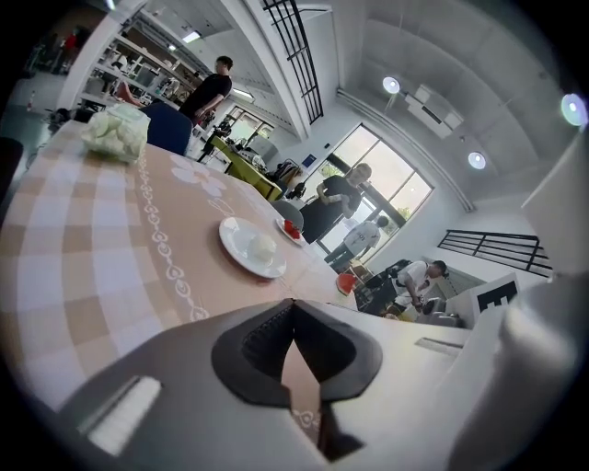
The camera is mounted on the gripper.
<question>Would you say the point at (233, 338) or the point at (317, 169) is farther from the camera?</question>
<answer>point at (317, 169)</answer>
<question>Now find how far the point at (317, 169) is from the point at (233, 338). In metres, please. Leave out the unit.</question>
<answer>4.79</answer>
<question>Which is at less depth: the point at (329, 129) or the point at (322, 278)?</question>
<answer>point at (322, 278)</answer>
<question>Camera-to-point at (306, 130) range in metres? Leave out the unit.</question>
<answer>3.82</answer>
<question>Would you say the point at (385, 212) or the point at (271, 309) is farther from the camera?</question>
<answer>point at (385, 212)</answer>
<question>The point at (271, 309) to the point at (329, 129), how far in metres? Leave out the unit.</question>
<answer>5.32</answer>
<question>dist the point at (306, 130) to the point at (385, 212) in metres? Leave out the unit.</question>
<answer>3.58</answer>
